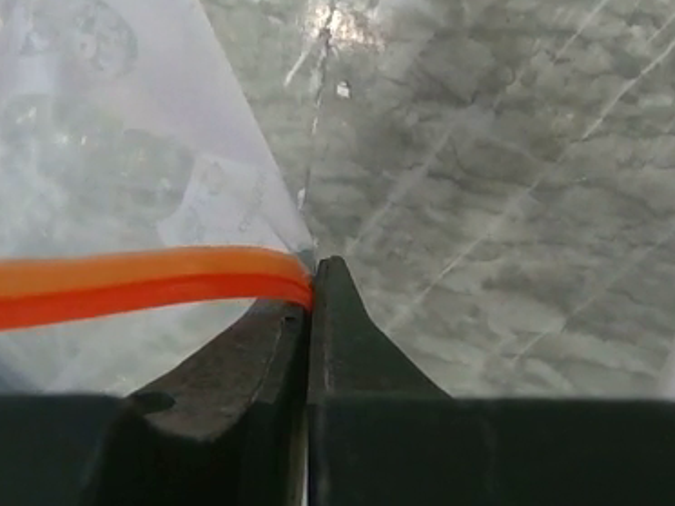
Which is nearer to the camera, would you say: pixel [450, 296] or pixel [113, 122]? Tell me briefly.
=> Closer: pixel [450, 296]
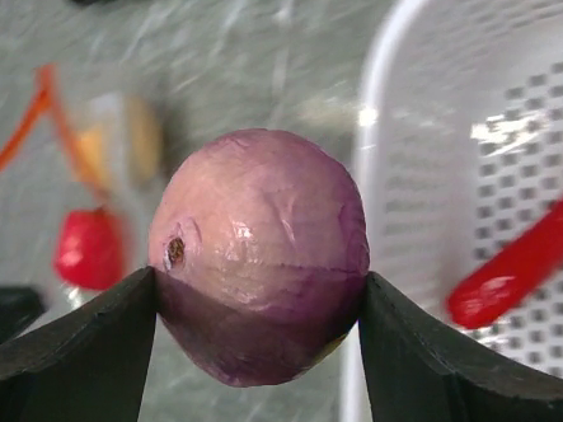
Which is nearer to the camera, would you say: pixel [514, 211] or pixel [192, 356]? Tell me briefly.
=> Closer: pixel [192, 356]
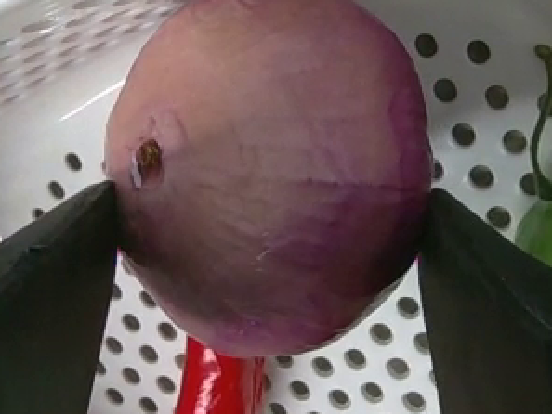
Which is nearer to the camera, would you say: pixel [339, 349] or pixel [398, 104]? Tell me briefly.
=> Closer: pixel [398, 104]
